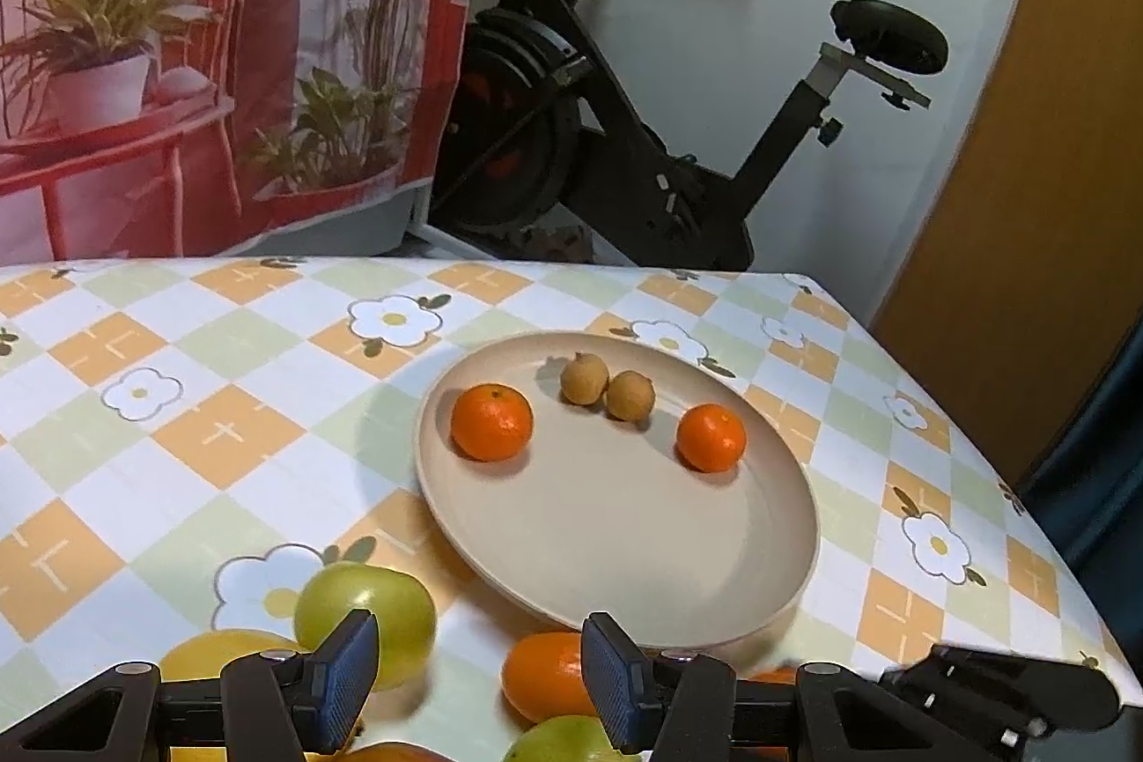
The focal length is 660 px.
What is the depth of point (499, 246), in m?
1.396
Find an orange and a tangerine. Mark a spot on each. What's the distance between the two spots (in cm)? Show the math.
Orange: at (491, 417), depth: about 29.0 cm
Tangerine: at (541, 676), depth: about 20.9 cm
Offset in the image plane: about 9.1 cm
Depth offset = 29.0 - 20.9 = 8.1 cm
Total distance = sqrt(offset in the image plane^2 + depth offset^2) = sqrt(9.1^2 + 8.1^2) = 12.2 cm
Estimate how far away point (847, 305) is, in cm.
125.5
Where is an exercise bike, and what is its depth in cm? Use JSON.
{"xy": [521, 151], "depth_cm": 121.3}
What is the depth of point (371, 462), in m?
0.302
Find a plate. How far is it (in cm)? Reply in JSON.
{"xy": [594, 521], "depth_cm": 29.4}
